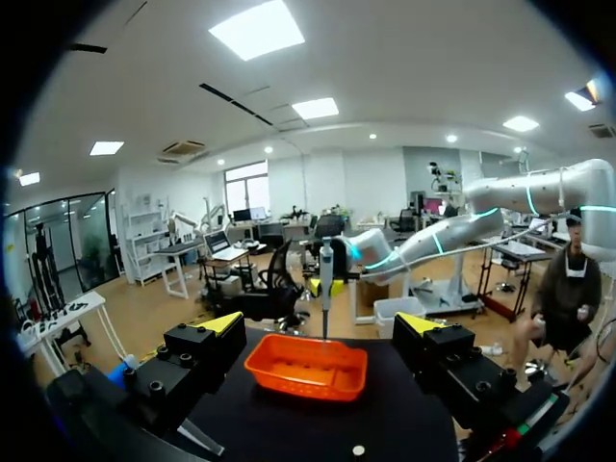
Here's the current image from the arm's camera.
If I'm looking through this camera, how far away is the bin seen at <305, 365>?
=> 525 millimeters
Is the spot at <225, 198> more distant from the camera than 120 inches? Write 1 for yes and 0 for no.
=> 1
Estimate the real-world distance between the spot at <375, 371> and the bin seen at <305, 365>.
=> 205 millimeters
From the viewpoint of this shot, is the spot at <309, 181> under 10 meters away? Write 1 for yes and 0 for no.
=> 1
